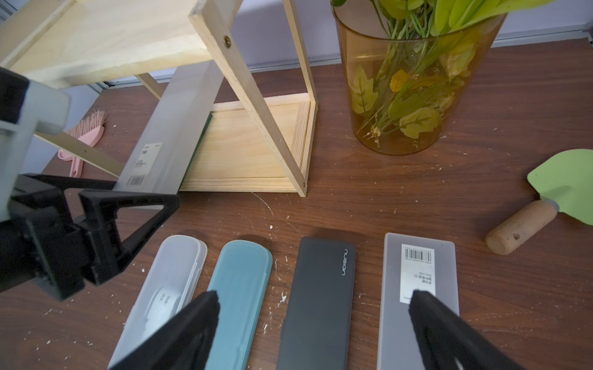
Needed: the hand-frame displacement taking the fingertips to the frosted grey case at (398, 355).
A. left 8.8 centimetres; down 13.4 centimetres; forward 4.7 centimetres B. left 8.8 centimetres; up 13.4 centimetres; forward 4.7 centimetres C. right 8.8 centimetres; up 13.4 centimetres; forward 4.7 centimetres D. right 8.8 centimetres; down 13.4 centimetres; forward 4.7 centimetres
D. right 8.8 centimetres; down 13.4 centimetres; forward 4.7 centimetres
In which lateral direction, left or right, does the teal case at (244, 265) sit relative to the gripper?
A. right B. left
B. left
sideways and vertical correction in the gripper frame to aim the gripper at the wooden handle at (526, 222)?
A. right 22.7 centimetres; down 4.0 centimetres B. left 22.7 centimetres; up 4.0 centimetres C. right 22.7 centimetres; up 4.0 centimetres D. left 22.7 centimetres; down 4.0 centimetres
A. right 22.7 centimetres; down 4.0 centimetres
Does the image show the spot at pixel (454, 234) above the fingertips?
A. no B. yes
B. yes
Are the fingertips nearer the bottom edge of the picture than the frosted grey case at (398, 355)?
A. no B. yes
A. no
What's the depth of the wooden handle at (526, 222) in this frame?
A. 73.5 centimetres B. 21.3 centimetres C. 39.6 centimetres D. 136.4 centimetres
B. 21.3 centimetres
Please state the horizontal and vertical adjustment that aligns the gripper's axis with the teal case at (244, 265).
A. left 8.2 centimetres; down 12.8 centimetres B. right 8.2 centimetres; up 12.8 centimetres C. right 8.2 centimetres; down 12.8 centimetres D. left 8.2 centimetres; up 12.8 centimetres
A. left 8.2 centimetres; down 12.8 centimetres
